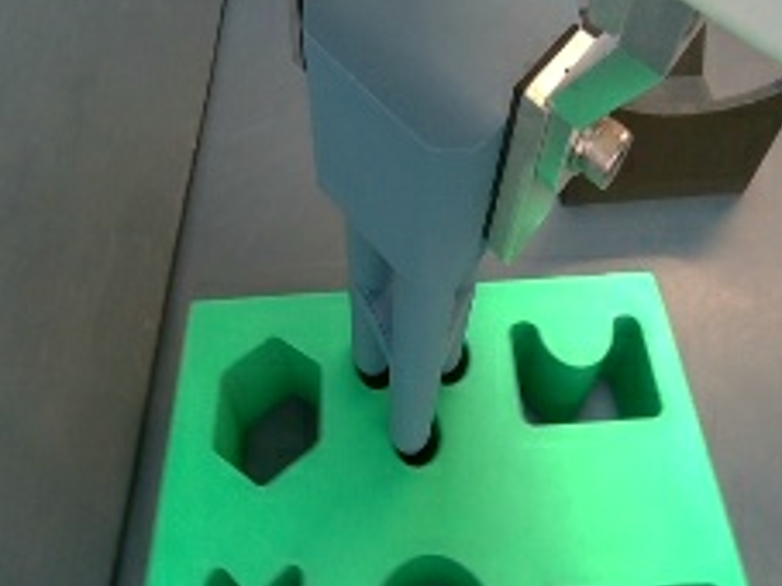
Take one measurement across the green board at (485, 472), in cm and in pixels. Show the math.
Actual size ~ 23.1 cm
Endpoints: (167, 472), (711, 472)
Size in pixels = 711 - 167 = 544 px
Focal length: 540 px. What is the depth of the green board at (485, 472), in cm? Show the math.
Depth = focal length * actual size / size in pixels = 540 * 23.1 / 544 = 22.9 cm
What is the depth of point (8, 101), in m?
0.289
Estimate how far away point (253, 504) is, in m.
0.227
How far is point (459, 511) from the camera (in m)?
0.221
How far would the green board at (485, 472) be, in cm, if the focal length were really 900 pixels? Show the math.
Depth = focal length * actual size / size in pixels = 900 * 23.1 / 544 = 38.2 cm
